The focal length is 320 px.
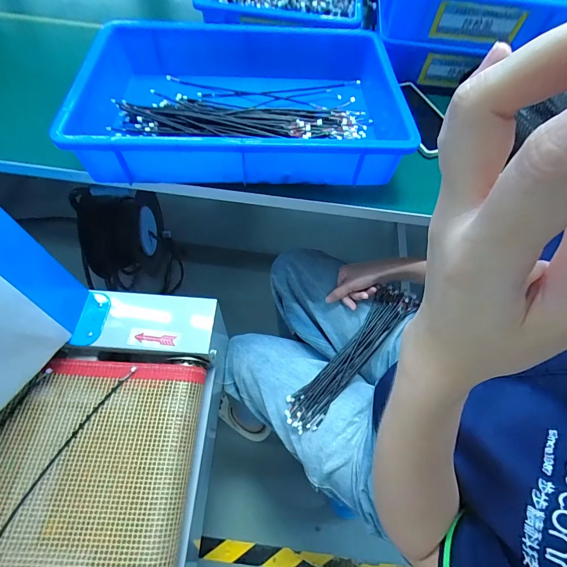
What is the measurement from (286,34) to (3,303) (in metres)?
0.565

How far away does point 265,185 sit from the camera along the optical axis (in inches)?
17.12

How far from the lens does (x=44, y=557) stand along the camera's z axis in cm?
34.8

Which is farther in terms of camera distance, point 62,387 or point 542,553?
point 62,387

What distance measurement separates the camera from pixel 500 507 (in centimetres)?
19.3

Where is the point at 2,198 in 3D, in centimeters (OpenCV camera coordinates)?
(-97.4, -29.3, 110.0)

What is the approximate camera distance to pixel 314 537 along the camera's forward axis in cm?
81.6

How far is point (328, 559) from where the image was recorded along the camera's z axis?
2.606 ft

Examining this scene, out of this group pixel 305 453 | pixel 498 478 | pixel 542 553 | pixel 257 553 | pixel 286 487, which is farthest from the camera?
pixel 286 487

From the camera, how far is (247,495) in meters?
0.866

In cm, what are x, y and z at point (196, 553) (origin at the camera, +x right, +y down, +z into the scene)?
(-21.8, 68.2, 80.1)

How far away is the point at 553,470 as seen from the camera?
0.191 m

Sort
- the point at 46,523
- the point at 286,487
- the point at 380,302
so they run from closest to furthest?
the point at 46,523, the point at 380,302, the point at 286,487

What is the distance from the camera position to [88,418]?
406mm

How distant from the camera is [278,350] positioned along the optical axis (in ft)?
1.891

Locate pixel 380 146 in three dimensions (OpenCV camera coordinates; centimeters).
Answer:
(11.3, -16.1, 37.2)

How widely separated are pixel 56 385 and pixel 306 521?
2.422 ft

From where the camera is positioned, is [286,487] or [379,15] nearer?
[379,15]

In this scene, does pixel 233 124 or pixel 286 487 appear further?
pixel 286 487

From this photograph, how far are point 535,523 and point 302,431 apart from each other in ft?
1.123

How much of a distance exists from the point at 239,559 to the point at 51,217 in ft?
4.285

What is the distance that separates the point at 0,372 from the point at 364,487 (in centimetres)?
46.4

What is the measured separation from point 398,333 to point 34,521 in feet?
1.752
